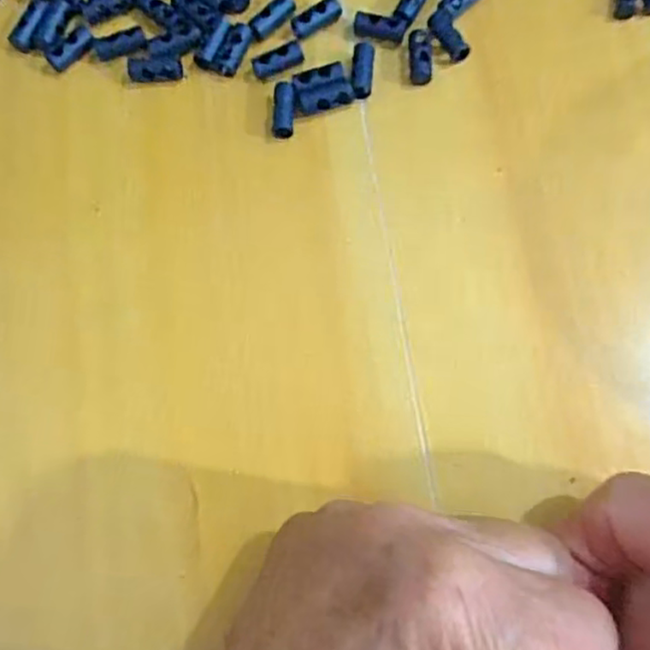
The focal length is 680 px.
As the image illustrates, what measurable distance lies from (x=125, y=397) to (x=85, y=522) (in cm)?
3.9

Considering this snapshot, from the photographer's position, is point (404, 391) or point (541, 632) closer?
point (541, 632)

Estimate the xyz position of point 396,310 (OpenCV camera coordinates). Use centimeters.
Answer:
(2.3, -0.5, 21.4)

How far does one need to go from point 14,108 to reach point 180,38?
65 mm

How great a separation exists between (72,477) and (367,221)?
12.2 centimetres

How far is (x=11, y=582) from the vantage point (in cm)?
20.2

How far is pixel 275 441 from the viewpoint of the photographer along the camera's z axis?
0.205m

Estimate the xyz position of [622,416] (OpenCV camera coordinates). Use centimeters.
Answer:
(9.0, 2.8, 20.1)

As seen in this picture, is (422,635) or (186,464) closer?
(422,635)

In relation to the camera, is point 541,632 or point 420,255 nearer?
point 541,632

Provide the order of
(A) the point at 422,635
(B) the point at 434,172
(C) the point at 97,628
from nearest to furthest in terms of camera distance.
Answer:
(A) the point at 422,635 → (C) the point at 97,628 → (B) the point at 434,172

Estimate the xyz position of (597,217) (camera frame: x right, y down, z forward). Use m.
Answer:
(0.089, -0.035, 0.218)

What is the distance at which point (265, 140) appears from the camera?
0.773ft

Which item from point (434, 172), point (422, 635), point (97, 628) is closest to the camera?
point (422, 635)

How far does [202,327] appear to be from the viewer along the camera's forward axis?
0.216 meters

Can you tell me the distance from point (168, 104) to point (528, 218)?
131 mm

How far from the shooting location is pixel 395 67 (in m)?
0.239

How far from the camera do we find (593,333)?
0.682ft

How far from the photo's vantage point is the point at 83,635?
196 millimetres

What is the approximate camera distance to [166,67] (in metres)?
0.242

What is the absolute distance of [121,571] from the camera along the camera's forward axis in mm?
201

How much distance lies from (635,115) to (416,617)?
185 millimetres

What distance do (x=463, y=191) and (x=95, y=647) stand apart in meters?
0.178
